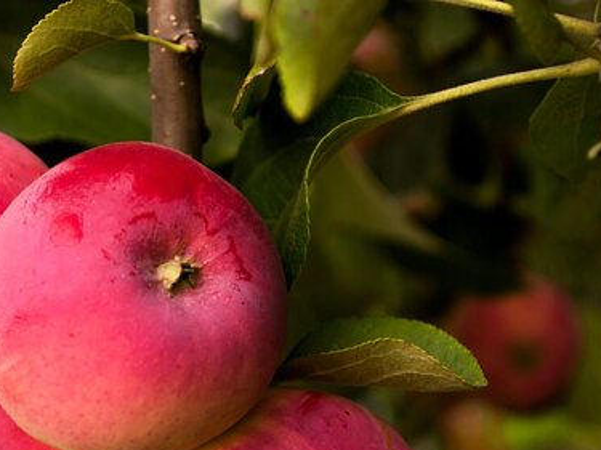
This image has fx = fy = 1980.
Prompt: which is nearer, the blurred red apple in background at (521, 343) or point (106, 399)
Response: Point (106, 399)

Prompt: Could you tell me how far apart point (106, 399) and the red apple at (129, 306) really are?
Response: 2.1 cm

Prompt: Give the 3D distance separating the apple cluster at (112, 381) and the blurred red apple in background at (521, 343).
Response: 46.8 cm

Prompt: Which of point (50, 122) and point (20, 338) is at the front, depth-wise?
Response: Point (20, 338)

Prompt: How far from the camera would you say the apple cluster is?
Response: 43.9 cm

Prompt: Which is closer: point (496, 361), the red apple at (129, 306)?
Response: The red apple at (129, 306)

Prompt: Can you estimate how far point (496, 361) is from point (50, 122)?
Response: 38.5 cm

